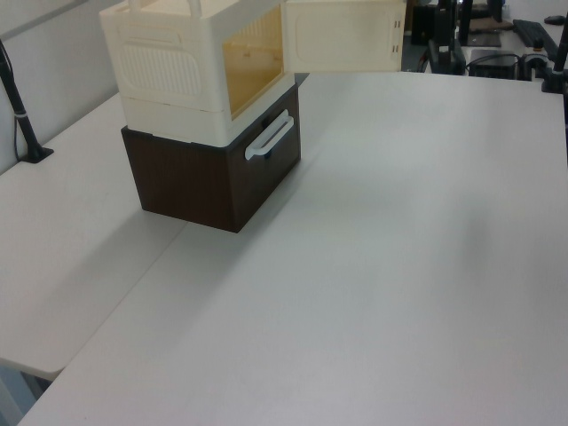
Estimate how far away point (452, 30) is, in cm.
97.7
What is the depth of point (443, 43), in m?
0.969
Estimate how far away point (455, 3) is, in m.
0.994
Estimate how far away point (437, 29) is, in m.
0.955
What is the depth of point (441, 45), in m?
0.984
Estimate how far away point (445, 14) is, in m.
0.939
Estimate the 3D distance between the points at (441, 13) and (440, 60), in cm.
9.1
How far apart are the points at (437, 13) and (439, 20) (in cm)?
1.3
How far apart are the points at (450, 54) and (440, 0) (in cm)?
9.7
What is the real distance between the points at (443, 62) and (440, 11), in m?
0.101
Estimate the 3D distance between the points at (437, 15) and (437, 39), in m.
0.042
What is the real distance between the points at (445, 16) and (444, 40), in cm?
4.1
